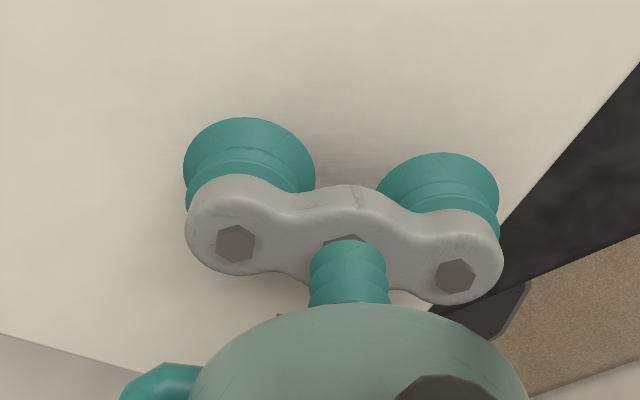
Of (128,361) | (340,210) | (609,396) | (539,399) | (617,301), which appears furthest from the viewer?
(539,399)

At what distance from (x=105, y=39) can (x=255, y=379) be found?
8.3 cm

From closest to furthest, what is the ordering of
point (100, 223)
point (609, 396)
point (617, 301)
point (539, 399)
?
point (100, 223)
point (617, 301)
point (609, 396)
point (539, 399)

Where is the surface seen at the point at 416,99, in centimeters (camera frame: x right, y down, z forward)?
(2.2, -2.3, 11.9)

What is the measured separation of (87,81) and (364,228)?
70mm

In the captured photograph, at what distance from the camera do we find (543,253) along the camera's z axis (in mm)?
398

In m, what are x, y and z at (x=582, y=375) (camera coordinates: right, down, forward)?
(0.824, 0.551, 1.659)

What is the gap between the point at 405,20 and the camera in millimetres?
109

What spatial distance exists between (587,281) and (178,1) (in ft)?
5.055

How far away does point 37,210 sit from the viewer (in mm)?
139

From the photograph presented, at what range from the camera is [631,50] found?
4.42 inches

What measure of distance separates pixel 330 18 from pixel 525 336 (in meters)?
1.625

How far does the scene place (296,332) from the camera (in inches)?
2.59

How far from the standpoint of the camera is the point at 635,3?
107 millimetres

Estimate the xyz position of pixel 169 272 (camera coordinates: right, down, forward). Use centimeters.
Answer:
(-4.3, 2.1, 15.1)

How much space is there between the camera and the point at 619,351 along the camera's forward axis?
1593 millimetres

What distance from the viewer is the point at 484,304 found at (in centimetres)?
111.6

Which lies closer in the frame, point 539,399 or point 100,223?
point 100,223

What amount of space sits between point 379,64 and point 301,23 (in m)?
0.019

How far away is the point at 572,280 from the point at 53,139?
4.970 feet

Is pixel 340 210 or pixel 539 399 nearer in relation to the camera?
pixel 340 210

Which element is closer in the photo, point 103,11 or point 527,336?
point 103,11

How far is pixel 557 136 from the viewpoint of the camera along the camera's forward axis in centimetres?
12.4
